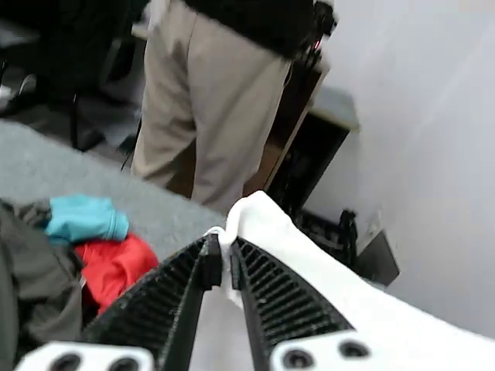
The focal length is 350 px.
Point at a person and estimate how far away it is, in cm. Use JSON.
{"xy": [209, 100], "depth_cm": 74.6}
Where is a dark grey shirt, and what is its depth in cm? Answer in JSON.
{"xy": [31, 277], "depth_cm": 41.8}
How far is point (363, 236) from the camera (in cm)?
146.5
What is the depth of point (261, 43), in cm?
68.1
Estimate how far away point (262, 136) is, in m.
0.828
